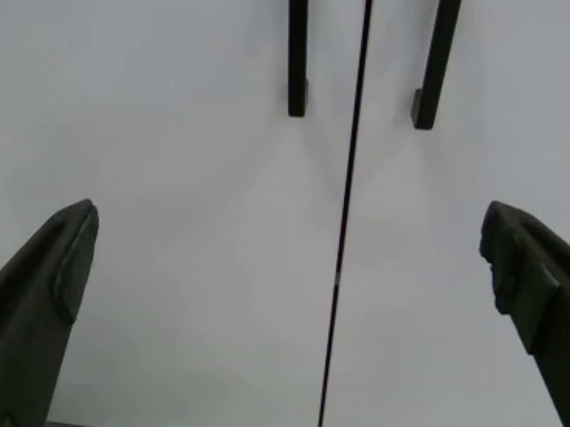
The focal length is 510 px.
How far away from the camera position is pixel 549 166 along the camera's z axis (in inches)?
13.60

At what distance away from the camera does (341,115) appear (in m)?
0.34

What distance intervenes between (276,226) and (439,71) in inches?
6.76

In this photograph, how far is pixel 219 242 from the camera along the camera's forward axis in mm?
427

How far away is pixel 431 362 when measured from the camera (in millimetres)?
468

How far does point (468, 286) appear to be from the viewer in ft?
1.35

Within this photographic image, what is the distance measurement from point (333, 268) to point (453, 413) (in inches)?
8.80

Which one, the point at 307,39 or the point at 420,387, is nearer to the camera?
the point at 307,39

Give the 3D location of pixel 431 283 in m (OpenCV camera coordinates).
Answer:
(0.117, 0.057, 0.413)

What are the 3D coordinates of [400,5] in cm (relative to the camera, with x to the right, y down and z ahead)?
(6.5, -11.9, 29.7)

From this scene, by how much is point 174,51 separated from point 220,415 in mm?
415

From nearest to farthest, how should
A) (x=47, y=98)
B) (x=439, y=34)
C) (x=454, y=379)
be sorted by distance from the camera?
(x=439, y=34), (x=47, y=98), (x=454, y=379)

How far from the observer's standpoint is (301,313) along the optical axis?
0.45 metres

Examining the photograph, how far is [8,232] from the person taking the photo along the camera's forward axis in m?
0.45

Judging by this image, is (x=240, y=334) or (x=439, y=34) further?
(x=240, y=334)

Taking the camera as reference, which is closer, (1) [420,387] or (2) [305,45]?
(2) [305,45]

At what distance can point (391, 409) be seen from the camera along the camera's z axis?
0.52 meters

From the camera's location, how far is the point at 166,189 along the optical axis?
404 mm

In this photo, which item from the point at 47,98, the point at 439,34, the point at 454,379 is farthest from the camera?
the point at 454,379

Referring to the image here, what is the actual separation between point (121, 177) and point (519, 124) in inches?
11.45

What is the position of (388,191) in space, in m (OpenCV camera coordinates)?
(0.073, -0.016, 0.368)

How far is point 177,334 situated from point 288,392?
131 mm

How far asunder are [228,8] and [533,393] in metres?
0.43
